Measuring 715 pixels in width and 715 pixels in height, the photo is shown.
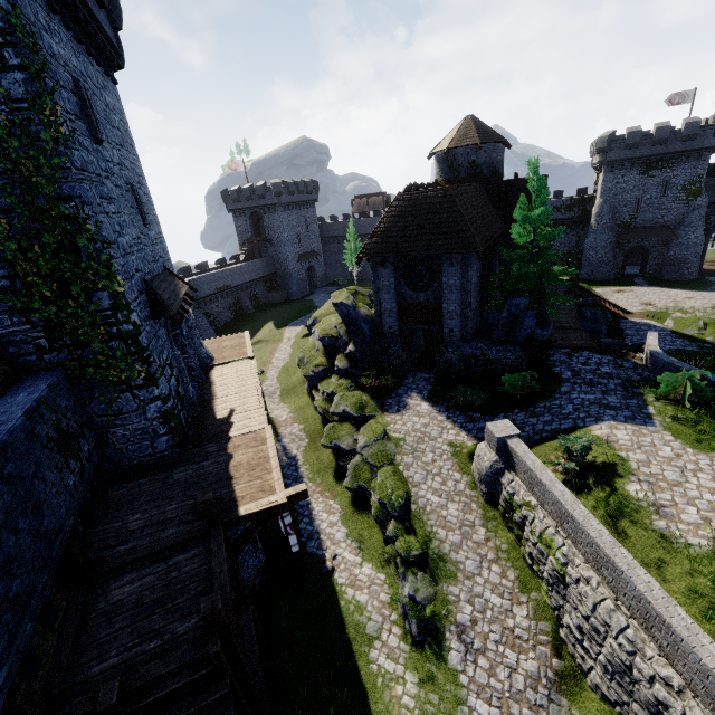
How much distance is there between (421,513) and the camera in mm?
14656

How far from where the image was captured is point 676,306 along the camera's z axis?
114 feet

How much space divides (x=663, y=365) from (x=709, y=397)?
2705 mm

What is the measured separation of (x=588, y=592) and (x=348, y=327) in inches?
704

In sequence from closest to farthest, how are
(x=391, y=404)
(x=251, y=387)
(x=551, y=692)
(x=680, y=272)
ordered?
1. (x=551, y=692)
2. (x=251, y=387)
3. (x=391, y=404)
4. (x=680, y=272)

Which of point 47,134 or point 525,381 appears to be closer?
point 47,134

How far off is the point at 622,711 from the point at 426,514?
726 centimetres

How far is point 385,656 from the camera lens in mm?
11453

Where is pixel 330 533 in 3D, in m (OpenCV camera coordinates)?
(-1.21, 7.79, 15.82)

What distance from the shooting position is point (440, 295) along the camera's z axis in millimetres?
20578

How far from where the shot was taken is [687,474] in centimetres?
1116

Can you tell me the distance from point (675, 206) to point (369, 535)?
52.3m

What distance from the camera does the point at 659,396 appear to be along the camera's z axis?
1486 centimetres

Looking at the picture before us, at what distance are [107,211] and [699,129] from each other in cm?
5614

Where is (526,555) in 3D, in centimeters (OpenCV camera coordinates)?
(578, 678, 1222)

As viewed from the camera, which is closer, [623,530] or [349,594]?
[623,530]

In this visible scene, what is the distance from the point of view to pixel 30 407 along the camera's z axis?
8148 millimetres

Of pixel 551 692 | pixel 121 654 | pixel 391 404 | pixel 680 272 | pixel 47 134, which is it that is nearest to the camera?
pixel 121 654

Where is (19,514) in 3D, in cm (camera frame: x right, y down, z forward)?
(-641, 298, 679)

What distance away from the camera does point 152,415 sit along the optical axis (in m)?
11.6

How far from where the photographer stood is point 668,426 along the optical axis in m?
13.3

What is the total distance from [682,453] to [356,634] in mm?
12537

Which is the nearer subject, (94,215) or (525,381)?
(94,215)
